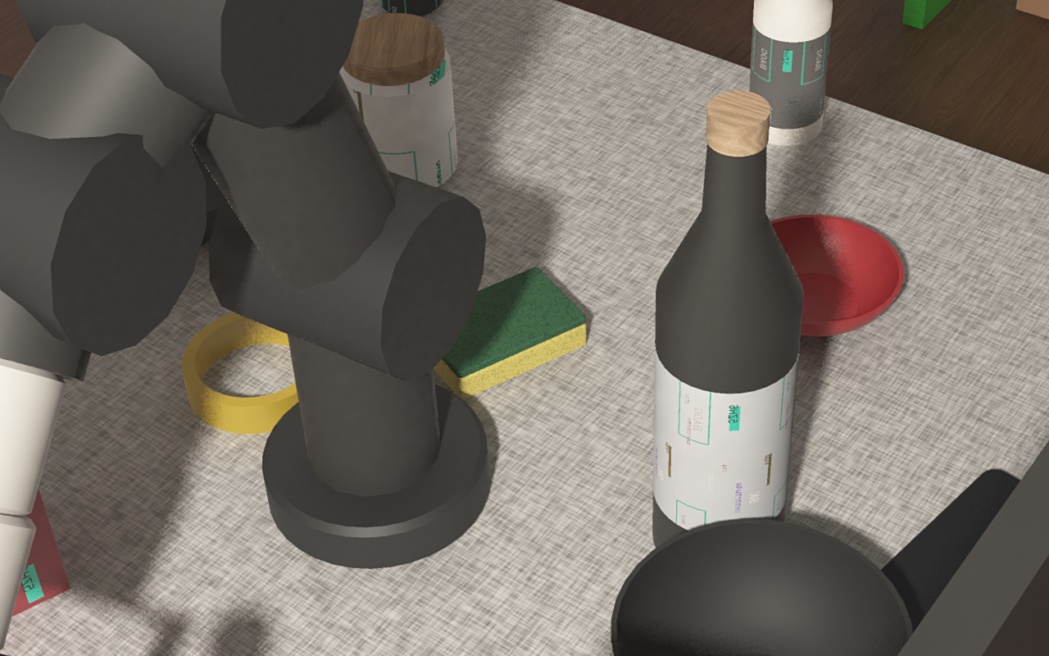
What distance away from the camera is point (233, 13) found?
730mm

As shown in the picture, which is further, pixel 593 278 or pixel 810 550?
pixel 593 278

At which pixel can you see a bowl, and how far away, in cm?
[839, 271], 122.7 cm

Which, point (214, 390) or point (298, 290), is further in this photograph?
point (214, 390)

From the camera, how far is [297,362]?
1.006 m

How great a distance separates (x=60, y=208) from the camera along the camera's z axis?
2.455ft

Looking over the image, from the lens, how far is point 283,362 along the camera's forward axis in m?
1.190

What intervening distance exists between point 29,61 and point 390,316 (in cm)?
23.1

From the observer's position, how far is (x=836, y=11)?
3.091 metres

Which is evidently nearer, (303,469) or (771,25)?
(303,469)

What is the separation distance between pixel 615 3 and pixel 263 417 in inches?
83.37

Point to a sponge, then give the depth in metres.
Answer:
(512, 333), 1.165 metres

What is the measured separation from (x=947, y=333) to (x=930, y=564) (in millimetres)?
207

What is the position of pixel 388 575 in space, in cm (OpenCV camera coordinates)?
(-7.9, 14.2, 105.3)

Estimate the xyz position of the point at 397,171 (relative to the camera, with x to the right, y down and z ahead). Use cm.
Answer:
(-9.0, -11.0, 129.3)

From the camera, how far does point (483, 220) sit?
4.243 ft

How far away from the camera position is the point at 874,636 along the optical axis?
3.174 feet

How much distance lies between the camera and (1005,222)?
1.270 metres

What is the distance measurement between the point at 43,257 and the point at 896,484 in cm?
55.3
